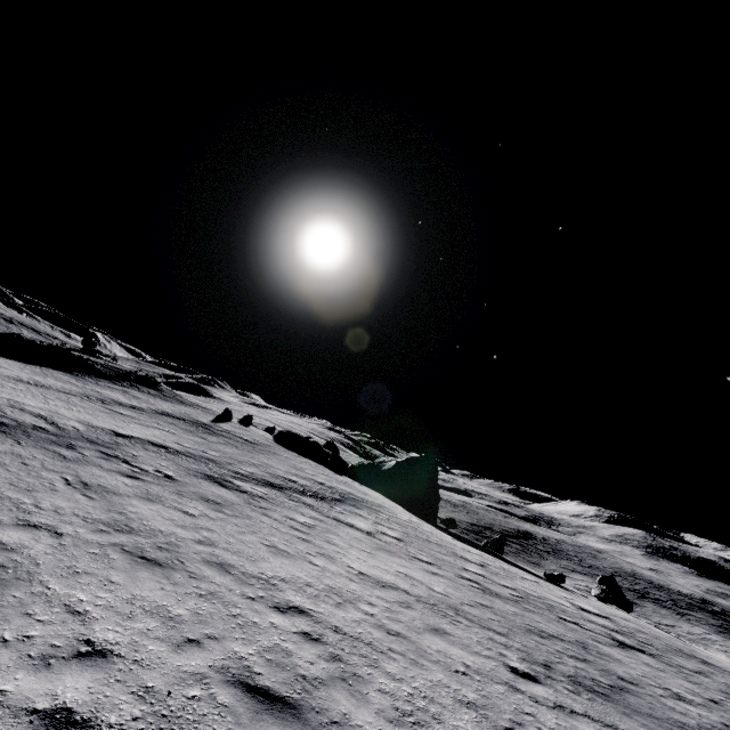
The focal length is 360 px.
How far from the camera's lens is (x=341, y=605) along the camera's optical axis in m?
8.98

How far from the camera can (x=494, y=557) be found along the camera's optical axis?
2400 centimetres

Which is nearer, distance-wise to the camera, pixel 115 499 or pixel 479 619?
pixel 115 499

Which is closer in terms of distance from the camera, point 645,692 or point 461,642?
point 461,642

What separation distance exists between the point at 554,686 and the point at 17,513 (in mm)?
12821

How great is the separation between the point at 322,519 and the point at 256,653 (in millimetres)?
10565

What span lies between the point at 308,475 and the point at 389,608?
18.4 m

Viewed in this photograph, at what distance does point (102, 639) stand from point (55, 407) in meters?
19.5

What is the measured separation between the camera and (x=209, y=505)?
12.8 m

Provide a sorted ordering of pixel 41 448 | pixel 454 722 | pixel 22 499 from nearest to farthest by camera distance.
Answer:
1. pixel 454 722
2. pixel 22 499
3. pixel 41 448

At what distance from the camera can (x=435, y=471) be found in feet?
137

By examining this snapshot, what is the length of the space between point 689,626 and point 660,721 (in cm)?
5633

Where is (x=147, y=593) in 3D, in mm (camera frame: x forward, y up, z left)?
(6684, -4188, 3979)

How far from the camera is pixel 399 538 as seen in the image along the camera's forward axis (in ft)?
58.7

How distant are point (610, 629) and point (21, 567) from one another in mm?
19785

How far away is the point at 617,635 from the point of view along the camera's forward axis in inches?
571

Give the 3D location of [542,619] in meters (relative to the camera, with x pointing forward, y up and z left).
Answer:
(13.27, -9.27, -6.45)

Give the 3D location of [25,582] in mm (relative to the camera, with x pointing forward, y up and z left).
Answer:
(5844, -3479, 5433)

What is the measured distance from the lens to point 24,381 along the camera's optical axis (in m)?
24.5

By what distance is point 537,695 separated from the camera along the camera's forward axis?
317 inches

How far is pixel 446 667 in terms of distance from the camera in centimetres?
785

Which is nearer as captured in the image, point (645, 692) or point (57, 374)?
point (645, 692)

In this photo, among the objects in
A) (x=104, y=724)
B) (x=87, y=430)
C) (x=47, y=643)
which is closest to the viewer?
(x=104, y=724)
